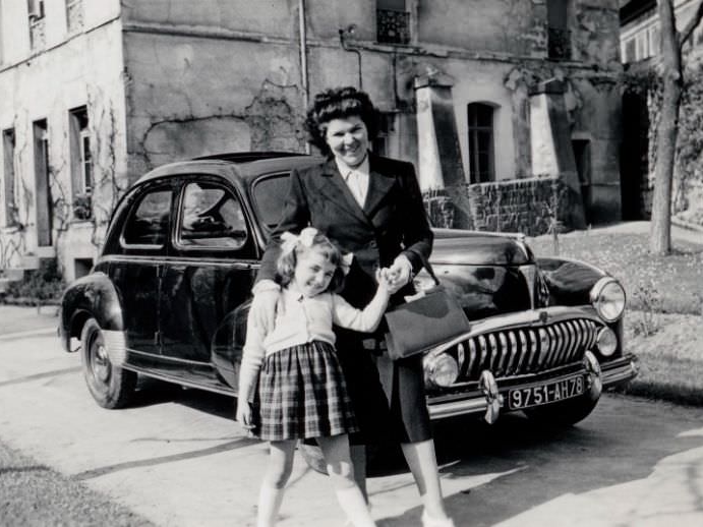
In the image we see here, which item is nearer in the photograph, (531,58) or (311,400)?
(311,400)

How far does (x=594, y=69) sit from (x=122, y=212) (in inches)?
701

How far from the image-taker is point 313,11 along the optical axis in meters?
18.0

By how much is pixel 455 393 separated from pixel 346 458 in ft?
3.40

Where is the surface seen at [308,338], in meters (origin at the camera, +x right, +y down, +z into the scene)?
(-0.18, 0.32, 3.70)

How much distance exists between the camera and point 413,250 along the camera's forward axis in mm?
3915

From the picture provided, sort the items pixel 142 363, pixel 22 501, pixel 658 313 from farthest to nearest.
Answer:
1. pixel 658 313
2. pixel 142 363
3. pixel 22 501

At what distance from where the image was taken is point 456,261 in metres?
5.11

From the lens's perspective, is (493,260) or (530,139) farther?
(530,139)

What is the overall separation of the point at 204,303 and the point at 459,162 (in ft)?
45.4

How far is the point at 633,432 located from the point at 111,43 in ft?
43.3

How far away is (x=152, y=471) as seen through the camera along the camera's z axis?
516cm

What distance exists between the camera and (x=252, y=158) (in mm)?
6163

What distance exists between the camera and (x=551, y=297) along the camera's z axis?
5643 millimetres

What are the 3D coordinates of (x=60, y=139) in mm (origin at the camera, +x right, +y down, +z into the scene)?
(-5960, -2532, 17962)

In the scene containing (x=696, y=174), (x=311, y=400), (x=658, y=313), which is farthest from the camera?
(x=696, y=174)

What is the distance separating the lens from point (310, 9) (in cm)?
1799

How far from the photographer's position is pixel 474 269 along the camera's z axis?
5.09m

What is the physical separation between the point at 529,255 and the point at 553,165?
15.6m

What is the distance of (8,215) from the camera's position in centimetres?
2005

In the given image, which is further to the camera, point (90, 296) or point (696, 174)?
point (696, 174)

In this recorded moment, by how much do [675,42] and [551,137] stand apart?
6.69 m

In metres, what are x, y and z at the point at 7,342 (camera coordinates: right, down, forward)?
(-4.40, 1.01, 11.22)
